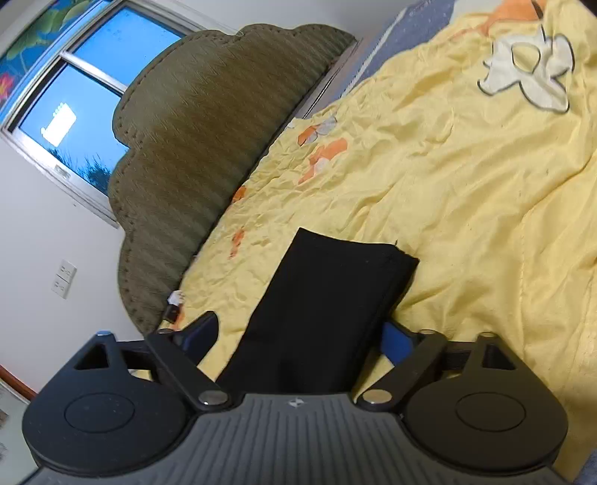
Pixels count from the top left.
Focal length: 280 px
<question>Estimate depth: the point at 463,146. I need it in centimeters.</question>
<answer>Roughly 15.1 centimeters.</answer>
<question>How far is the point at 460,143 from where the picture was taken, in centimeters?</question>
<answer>15.4 centimeters from the camera.</answer>
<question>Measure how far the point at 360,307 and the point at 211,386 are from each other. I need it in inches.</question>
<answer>I get 3.5 inches.</answer>
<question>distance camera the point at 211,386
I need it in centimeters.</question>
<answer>Approximately 6.0 centimeters.</answer>
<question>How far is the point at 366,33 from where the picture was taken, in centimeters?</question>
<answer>Roughly 142.7 centimeters from the viewpoint.</answer>
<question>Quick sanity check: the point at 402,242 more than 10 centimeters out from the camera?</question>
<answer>Yep</answer>
